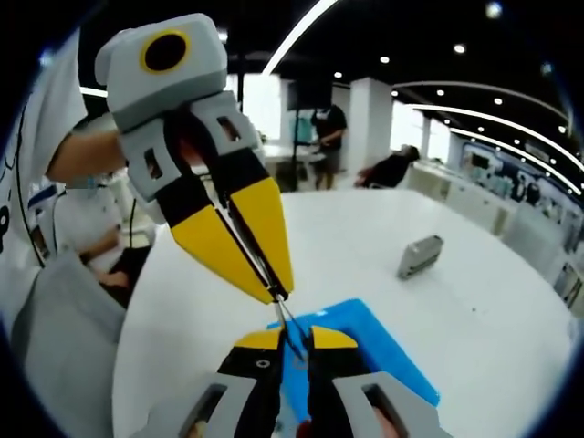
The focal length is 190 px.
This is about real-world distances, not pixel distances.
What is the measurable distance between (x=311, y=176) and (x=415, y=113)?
4.268 m

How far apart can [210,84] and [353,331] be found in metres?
0.285

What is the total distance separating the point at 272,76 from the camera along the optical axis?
10.042 ft

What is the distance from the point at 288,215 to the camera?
1.813 feet

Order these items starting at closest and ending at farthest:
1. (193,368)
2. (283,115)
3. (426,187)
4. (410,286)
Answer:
1. (193,368)
2. (410,286)
3. (426,187)
4. (283,115)

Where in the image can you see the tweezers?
(285,315)

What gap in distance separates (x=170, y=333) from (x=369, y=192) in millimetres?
851

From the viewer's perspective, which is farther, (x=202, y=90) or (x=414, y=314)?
(x=414, y=314)

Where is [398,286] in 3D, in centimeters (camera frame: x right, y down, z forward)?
(18.7, 9.8, 30.3)

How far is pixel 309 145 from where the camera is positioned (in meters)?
1.632

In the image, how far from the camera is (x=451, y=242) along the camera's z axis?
1.444 ft

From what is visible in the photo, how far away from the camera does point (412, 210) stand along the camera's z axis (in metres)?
0.645

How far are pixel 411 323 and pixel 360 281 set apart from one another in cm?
11.9

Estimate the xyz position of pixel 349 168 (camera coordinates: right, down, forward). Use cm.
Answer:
(115.6, -136.2, 382.3)

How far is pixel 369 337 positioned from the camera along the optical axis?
192 millimetres

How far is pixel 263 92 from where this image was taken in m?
3.210

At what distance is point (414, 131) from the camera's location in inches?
157.07

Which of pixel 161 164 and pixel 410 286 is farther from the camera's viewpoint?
pixel 410 286
